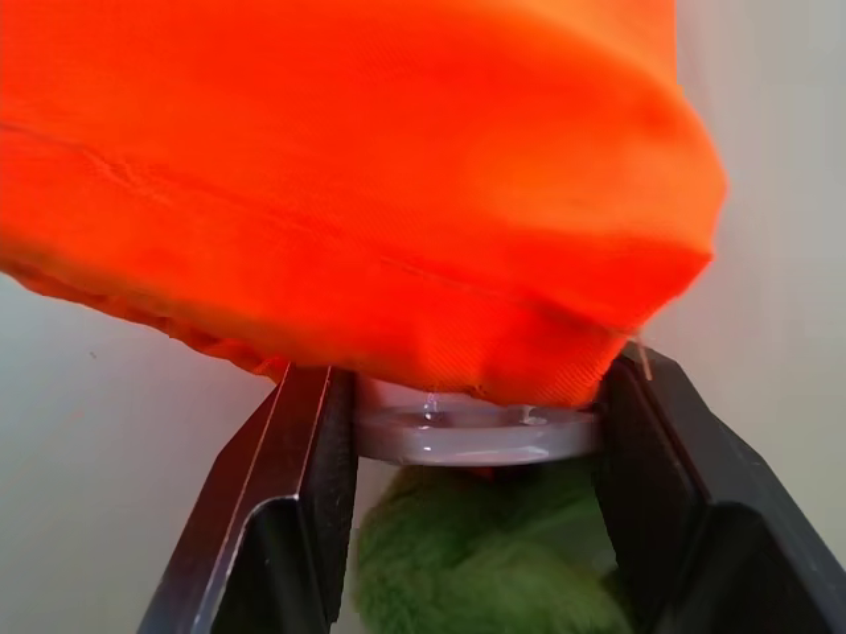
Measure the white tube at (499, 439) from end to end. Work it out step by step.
True size ≈ 3.0 cm
Edge pixels: (357, 418), (588, 452)
Apparent size = √((588 - 357)² + (452 - 418)²) = 233 px
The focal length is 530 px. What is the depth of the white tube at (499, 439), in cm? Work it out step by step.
Depth = focal length × true size / apparent size = 530 × 3.0 / 233 = 6.8 cm
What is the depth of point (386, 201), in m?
0.067
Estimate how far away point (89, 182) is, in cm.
6.7
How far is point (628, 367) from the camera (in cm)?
6.6
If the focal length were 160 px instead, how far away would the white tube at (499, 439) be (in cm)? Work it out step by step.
Depth = focal length × true size / apparent size = 160 × 3.0 / 233 = 2.1 cm
